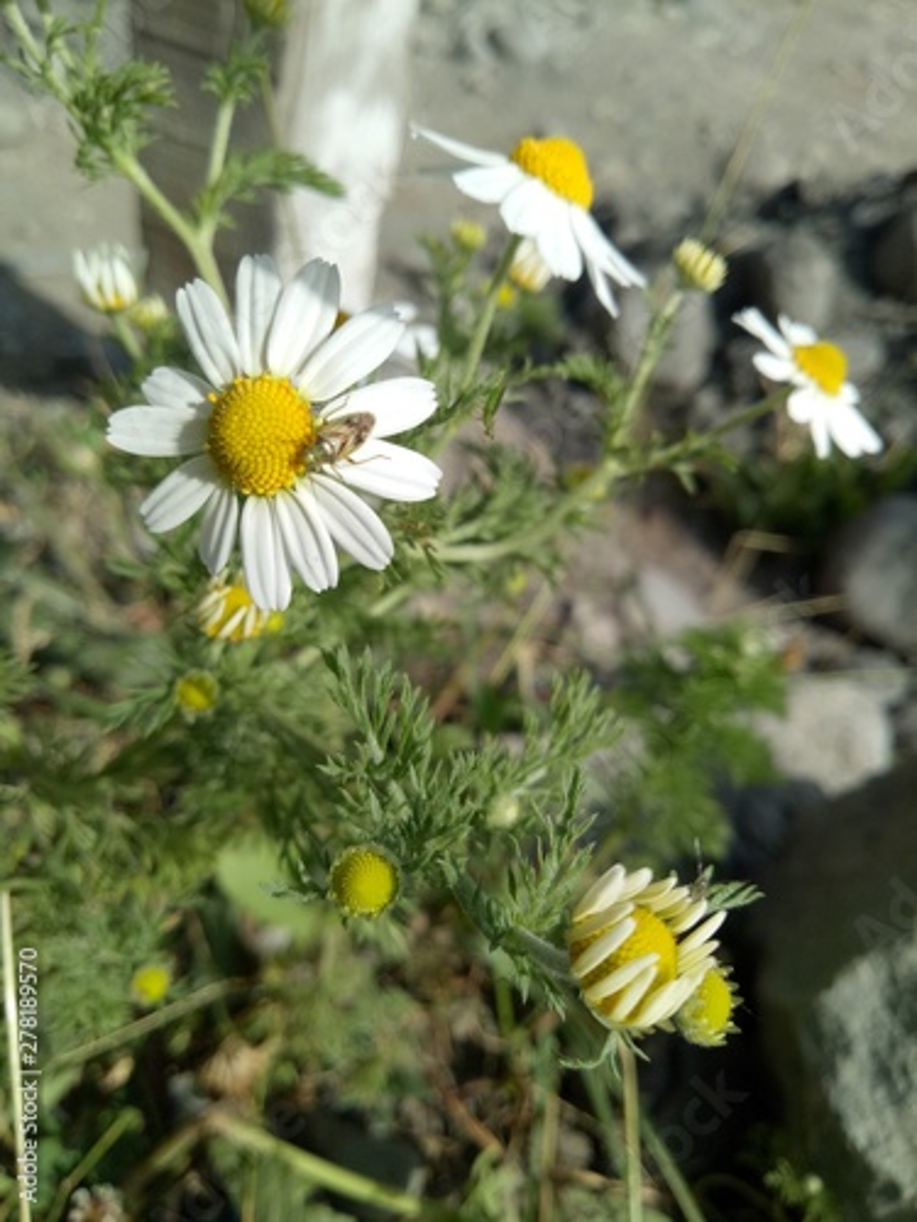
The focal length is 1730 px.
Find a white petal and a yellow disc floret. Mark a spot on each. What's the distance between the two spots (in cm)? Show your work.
White petal: at (255, 309), depth: about 16.5 cm
Yellow disc floret: at (260, 433), depth: about 16.3 cm
Difference in the image plane: about 1.2 cm
Depth difference = 16.5 - 16.3 = 0.2 cm
Straight-line distance = sqrt(difference in the image plane^2 + depth difference^2) = sqrt(1.2^2 + 0.2^2) = 1.2 cm
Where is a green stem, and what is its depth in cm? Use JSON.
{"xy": [147, 1025], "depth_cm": 22.1}
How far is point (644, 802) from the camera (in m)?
0.251
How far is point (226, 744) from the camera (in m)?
0.195
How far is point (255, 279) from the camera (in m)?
0.165
